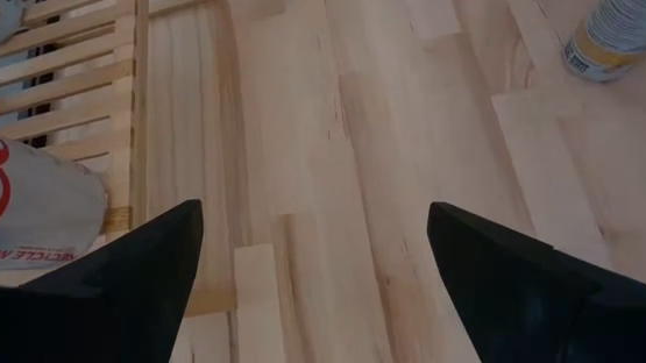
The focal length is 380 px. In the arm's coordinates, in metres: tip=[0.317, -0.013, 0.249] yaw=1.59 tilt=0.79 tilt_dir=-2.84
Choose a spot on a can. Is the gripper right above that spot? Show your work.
Can: pixel (616, 37)
Going straight down, the gripper lands at: (381, 287)
Gap right in the image ≈ 0.199 m
Gap up in the image ≈ 0.174 m
Image right, in the arm's axes = (cos(yaw), sin(yaw)) = (cos(1.59), sin(1.59)) = (-0.019, 1.000)
Image up, in the arm's axes = (-sin(yaw), cos(yaw)) = (-1.000, -0.019)
Move = gap right * image right + gap up * image up = 0.199 * (-0.019, 1.000) + 0.174 * (-1.000, -0.019) = (-0.178, 0.196) m
Goal = tip + move = (0.317, -0.013) + (-0.178, 0.196) = (0.139, 0.183) m
Length of the move = sqrt((-0.178)^2 + 0.196^2) = 0.265 m
Lined up (within 0.02 m)? 0.265 >= 0.02, so no
